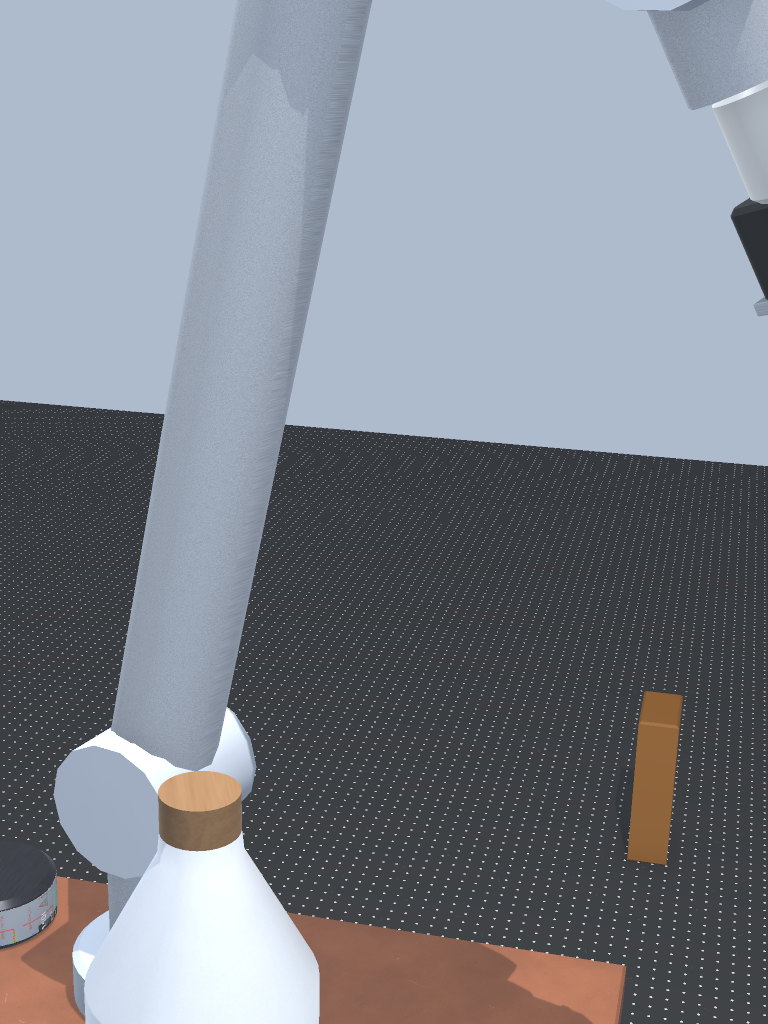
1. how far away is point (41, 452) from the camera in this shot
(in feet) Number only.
16.5
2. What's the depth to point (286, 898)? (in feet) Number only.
8.4
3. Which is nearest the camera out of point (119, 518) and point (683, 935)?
point (683, 935)
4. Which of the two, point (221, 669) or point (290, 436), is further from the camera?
point (290, 436)
